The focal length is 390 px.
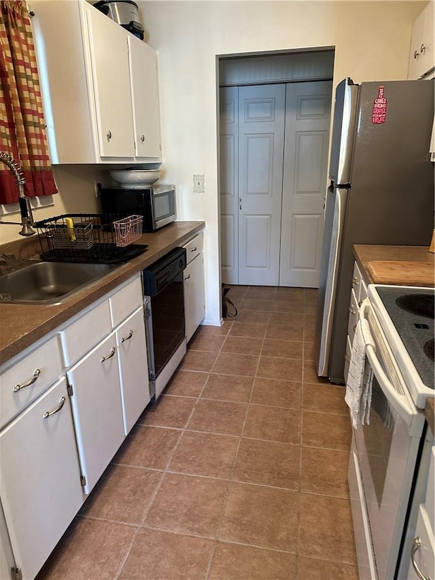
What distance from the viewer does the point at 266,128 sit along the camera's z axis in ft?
13.3

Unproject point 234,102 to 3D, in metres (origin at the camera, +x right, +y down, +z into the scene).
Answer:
(0.17, -1.93, 4.05)

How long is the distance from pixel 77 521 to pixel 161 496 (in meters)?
0.35

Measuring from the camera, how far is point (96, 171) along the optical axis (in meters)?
2.87

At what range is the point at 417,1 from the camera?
239 centimetres

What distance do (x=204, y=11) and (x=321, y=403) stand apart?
2.73m

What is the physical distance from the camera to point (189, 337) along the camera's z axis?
9.64 ft

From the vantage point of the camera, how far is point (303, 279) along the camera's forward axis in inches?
173

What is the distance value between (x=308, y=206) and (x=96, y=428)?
328 centimetres

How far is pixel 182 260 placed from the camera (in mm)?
2533

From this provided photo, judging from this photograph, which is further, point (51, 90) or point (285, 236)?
point (285, 236)

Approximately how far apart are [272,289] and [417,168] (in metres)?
2.48

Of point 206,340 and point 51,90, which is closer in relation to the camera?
point 51,90

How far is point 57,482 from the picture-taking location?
1351 mm

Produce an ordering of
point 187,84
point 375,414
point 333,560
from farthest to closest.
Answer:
1. point 187,84
2. point 333,560
3. point 375,414

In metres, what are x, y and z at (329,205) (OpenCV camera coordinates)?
(0.69, -0.52, 2.41)

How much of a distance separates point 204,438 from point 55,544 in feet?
2.85

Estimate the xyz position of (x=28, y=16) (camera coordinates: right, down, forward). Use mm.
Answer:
(-954, -1377, 1988)

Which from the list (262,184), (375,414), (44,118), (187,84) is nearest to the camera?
(375,414)

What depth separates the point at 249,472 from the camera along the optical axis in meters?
1.84

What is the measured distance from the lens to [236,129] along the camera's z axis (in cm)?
412

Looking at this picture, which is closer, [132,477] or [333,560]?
[333,560]

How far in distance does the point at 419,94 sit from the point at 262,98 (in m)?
2.29
